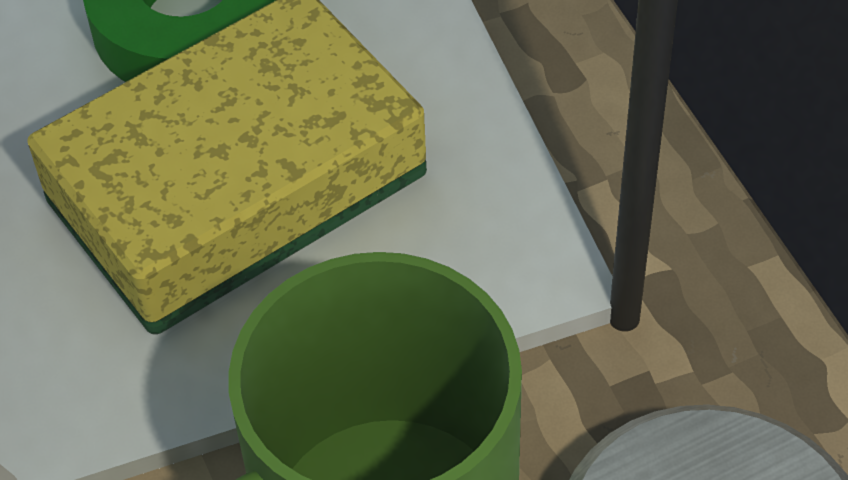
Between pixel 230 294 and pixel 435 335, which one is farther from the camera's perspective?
pixel 230 294

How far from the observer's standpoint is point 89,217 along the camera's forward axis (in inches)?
21.67

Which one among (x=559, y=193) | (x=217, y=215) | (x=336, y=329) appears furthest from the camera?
(x=559, y=193)

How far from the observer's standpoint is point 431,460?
0.540 metres

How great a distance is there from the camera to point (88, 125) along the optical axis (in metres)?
0.569

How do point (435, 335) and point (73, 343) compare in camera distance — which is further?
point (73, 343)

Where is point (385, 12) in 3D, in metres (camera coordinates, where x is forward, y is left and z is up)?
(0.637, 0.013, 0.078)

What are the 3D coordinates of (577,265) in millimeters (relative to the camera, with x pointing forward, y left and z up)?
(573, -47, -8)

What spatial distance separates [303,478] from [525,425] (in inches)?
4.74

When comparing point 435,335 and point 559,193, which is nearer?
point 435,335

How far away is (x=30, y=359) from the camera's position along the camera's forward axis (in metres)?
0.559

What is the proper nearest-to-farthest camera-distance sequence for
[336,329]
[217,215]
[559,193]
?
1. [336,329]
2. [217,215]
3. [559,193]

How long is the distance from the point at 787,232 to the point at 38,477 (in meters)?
0.714

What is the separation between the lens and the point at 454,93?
615 mm

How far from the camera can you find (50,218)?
0.590 meters

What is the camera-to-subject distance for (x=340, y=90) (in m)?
0.574

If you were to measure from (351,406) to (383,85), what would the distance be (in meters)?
0.103

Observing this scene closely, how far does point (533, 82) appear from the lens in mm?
628

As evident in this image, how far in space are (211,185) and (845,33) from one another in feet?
1.758

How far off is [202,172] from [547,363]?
0.119 meters

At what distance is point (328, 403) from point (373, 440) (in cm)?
2.2

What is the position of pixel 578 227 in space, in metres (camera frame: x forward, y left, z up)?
(0.582, -0.048, 0.004)

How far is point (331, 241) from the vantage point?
0.581 metres
